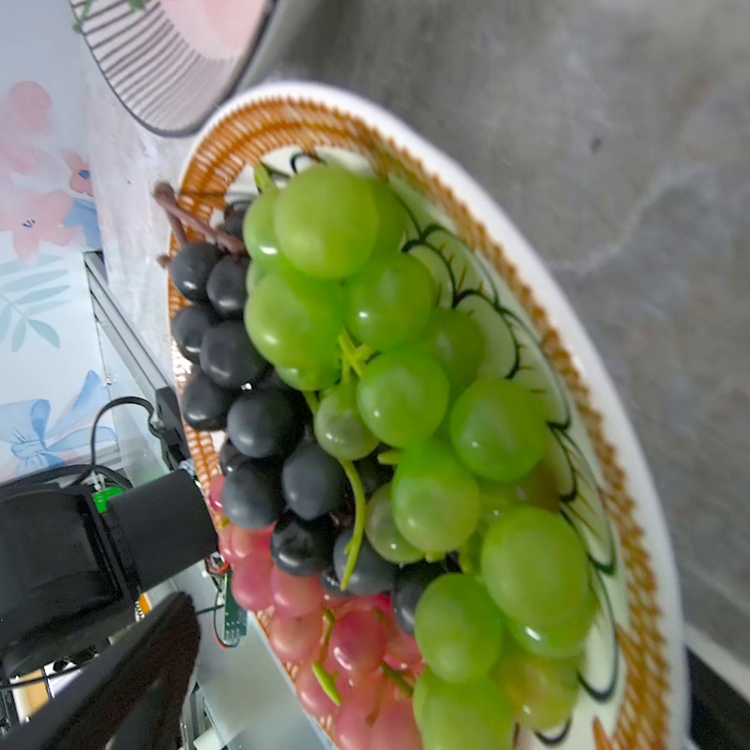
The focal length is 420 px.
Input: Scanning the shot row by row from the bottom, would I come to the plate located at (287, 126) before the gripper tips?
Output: nope
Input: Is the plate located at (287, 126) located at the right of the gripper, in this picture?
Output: nope
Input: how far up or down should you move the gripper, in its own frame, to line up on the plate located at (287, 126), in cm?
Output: 9.2 up
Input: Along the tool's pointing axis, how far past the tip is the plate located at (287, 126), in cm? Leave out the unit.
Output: 4.8
